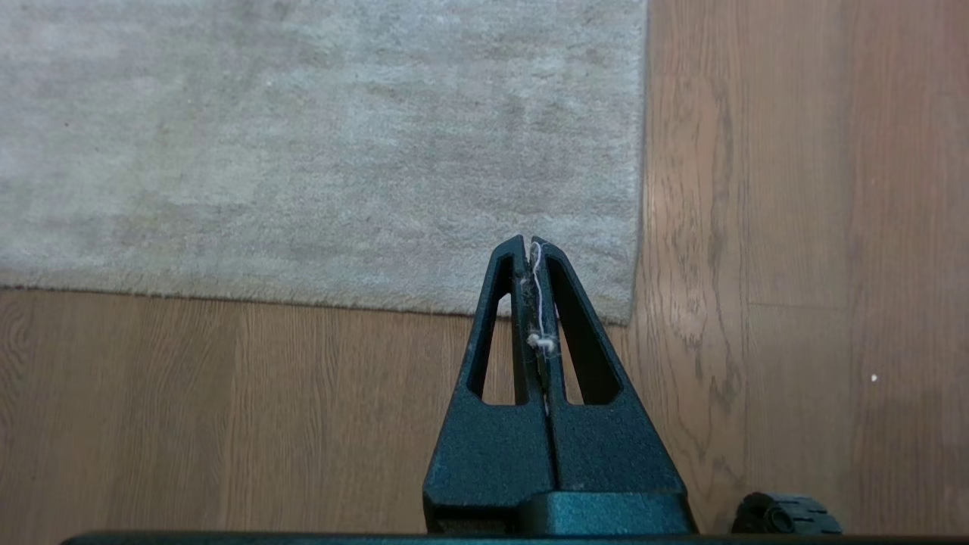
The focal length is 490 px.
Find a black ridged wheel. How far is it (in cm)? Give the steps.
Pixel: (772, 513)
Endpoints: (737, 512), (830, 515)
Size in the image = √((830 - 737)² + (515 - 512)²) = 93 px
Real size ≈ 9.7 cm
Depth = focal length × real size / size in the image = 490 × 9.7 / 93 = 51.1 cm
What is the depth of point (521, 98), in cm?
63.8
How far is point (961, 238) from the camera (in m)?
0.624
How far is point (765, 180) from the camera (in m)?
0.634
